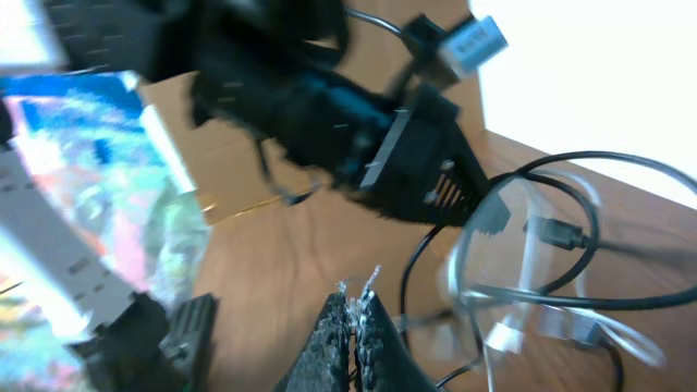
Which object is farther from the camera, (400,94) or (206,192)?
(206,192)

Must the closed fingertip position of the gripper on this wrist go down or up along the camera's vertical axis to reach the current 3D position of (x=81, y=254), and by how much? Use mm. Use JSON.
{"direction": "down", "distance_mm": 26}

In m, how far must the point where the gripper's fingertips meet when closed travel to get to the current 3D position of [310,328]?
0.450

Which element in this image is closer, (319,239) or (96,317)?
(96,317)

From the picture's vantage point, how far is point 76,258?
1.144 ft

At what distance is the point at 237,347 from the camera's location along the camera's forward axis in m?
0.520

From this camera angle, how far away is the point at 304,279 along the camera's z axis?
2.040ft

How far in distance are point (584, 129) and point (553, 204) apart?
0.168 m

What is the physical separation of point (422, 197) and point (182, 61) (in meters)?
0.148

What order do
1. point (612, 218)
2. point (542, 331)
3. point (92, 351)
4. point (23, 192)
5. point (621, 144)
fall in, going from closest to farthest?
point (23, 192)
point (92, 351)
point (542, 331)
point (612, 218)
point (621, 144)

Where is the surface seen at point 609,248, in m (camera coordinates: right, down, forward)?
(0.362, 0.075, 0.480)

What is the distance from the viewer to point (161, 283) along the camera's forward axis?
1028 mm

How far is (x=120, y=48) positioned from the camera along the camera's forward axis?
165 millimetres

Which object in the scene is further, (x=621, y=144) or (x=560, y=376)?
(x=621, y=144)

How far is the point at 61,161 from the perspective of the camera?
2.827ft

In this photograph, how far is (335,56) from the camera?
191 mm

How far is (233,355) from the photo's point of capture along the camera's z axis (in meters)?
0.509

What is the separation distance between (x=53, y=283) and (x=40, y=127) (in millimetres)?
716

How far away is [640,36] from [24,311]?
150.2 centimetres

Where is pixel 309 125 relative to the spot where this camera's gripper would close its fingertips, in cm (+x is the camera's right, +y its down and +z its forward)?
(-1.8, -7.0, 8.8)

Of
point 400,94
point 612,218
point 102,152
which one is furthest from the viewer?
point 102,152

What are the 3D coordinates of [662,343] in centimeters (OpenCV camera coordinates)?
(31.8, 14.9, 35.1)

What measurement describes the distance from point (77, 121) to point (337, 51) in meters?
0.909

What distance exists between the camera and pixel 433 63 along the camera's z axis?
205 millimetres

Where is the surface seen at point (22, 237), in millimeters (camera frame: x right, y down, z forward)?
(-287, 39, 311)

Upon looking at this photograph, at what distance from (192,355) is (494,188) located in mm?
471

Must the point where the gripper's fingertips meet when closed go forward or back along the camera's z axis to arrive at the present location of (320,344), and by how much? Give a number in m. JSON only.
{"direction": "back", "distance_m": 0.031}
